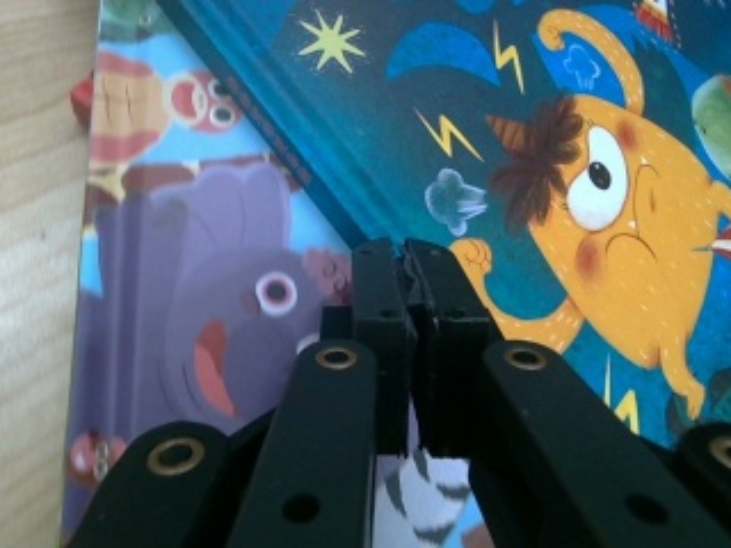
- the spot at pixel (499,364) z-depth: 70 mm
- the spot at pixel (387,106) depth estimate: 109 mm
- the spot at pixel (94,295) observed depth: 90 mm
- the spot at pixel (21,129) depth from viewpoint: 112 mm
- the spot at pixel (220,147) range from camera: 108 mm
